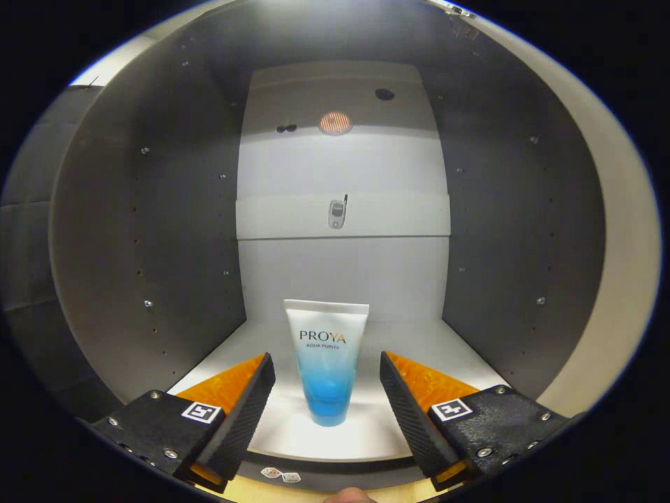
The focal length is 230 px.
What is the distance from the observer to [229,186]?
0.32 meters

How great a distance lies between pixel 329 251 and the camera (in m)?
0.34

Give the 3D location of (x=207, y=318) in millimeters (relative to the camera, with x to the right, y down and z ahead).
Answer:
(-162, 96, 247)

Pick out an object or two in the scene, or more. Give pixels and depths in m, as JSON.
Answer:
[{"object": "pale cabinet floor", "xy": [436, 348], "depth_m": 0.257}]

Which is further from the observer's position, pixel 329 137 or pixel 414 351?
pixel 329 137

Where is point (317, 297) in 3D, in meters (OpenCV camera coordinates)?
(-0.027, 0.082, 0.344)

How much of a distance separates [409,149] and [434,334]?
331 mm

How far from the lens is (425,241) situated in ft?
1.07

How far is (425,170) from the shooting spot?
0.32m

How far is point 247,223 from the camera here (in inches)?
13.28

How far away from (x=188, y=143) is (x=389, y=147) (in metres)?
0.29

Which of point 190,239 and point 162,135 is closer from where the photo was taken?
point 162,135

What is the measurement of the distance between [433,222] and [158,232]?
35.4cm

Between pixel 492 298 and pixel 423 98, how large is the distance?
40.5cm

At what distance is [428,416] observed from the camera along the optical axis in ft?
0.21

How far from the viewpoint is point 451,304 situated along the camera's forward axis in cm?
31.2

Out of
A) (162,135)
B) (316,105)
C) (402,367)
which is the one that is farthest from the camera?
(316,105)

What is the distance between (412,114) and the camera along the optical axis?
0.32m
